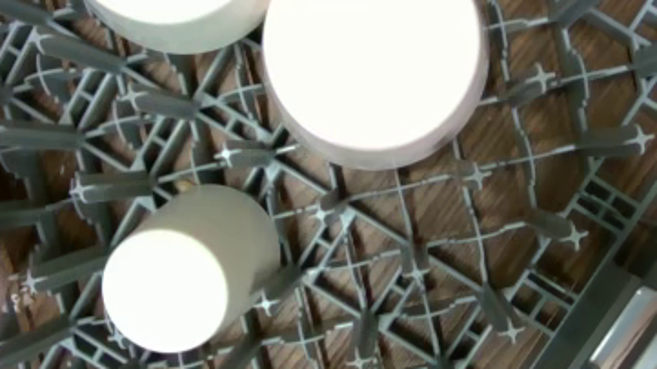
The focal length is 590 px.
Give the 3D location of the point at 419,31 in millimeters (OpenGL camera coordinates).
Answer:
(40, 67, -262)

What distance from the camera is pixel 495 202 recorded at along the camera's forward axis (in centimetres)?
35.0

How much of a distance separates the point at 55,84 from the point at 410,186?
0.222 metres

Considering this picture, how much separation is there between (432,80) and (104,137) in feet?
0.706

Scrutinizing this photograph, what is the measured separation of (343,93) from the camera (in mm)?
266

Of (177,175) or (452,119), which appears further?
(177,175)

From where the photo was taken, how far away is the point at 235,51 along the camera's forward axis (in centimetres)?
36.0

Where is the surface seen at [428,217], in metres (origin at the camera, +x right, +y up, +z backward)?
(0.061, -0.020, -0.356)

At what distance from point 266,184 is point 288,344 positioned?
10.1 centimetres

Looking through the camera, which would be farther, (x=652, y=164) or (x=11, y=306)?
(x=11, y=306)

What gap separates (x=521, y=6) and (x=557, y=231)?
5.30 inches

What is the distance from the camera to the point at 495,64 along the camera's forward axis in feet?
1.122

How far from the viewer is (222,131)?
0.365 m

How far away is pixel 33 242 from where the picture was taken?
15.31 inches

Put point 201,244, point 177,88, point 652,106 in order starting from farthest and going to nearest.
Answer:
1. point 177,88
2. point 652,106
3. point 201,244

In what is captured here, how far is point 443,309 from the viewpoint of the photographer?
34.5 cm

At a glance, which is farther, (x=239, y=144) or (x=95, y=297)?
(x=95, y=297)

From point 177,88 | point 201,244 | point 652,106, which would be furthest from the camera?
point 177,88

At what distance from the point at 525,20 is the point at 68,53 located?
24.6 centimetres

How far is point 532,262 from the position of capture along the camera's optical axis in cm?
33.8

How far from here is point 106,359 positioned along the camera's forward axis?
1.227ft

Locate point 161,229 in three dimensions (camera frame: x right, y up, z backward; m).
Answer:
(-0.073, -0.020, -0.261)
